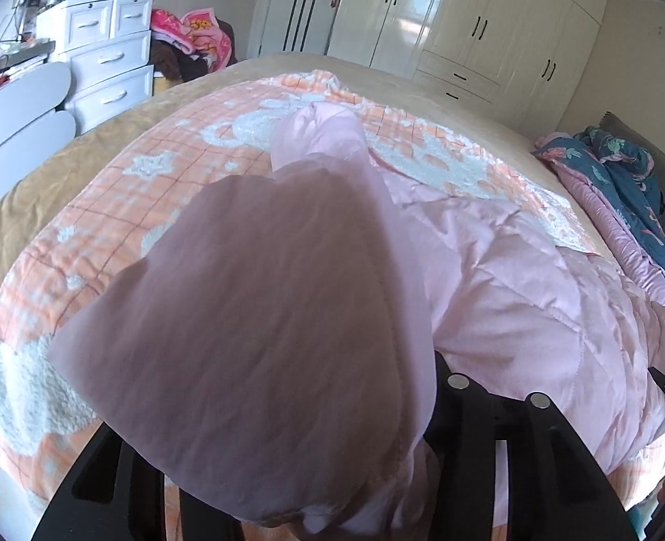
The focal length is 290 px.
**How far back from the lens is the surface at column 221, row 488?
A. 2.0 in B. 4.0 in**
A

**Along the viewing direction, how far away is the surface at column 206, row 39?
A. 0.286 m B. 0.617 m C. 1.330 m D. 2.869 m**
C

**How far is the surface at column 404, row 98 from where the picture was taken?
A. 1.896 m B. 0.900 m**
B

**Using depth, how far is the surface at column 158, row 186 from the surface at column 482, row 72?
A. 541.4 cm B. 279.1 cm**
B

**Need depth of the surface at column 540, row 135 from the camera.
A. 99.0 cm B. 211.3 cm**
B

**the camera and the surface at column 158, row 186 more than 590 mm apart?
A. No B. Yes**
A

